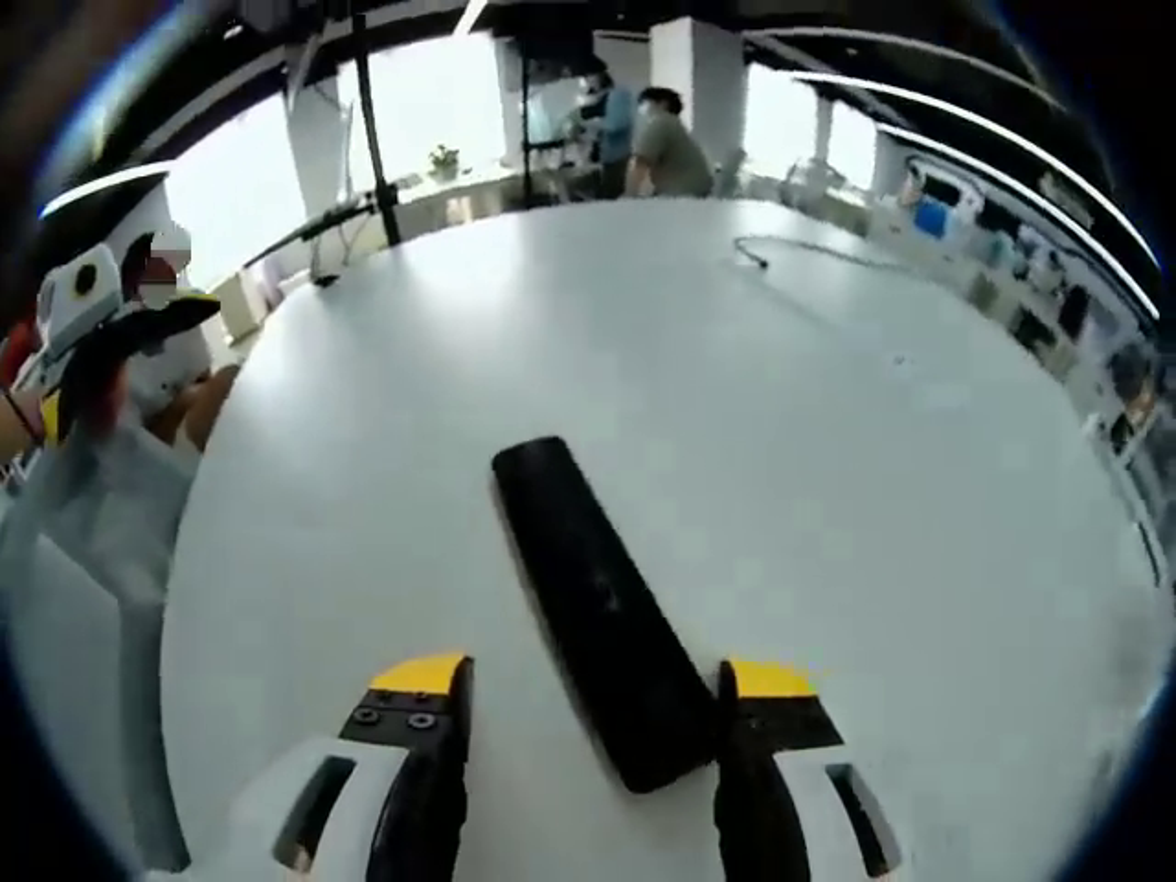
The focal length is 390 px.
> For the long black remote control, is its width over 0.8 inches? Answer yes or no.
Yes
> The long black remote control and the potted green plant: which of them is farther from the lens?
My answer is the potted green plant.
